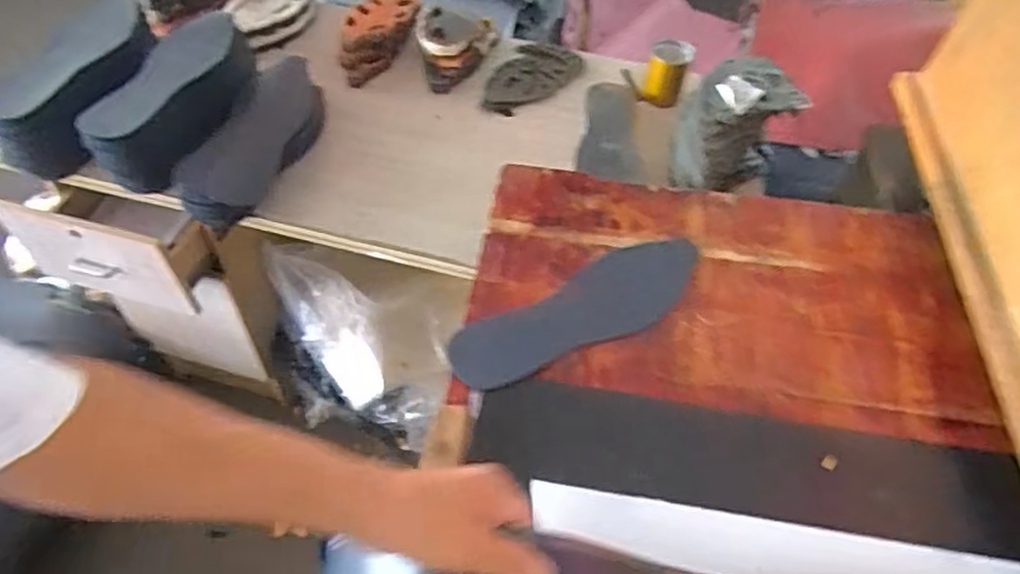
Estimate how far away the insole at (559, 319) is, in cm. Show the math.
Endpoints: (454, 376), (698, 254)
Physical size ≈ 29.8 cm
Size in the image = √((698 - 454)² + (376 - 254)²) = 273 px
Focal length ≈ 670 px
Depth = focal length · physical size / size in the image = 670 · 29.8 / 273 = 73.1 cm
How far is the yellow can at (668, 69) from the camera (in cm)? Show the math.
Endpoints: (677, 40), (653, 105)
Physical size ≈ 12.2 cm
Size in the image = √((677 - 653)² + (105 - 40)²) = 69 px
Depth = focal length · physical size / size in the image = 670 · 12.2 / 69 = 118.5 cm
